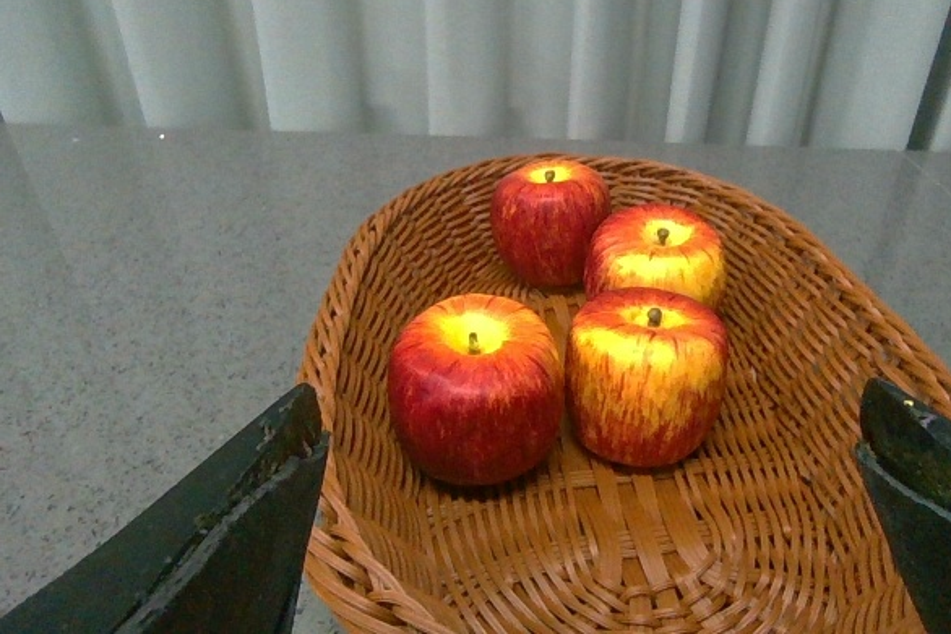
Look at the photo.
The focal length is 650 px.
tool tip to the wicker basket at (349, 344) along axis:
13.5cm
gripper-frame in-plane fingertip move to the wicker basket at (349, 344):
left by 7.9cm and down by 9.6cm
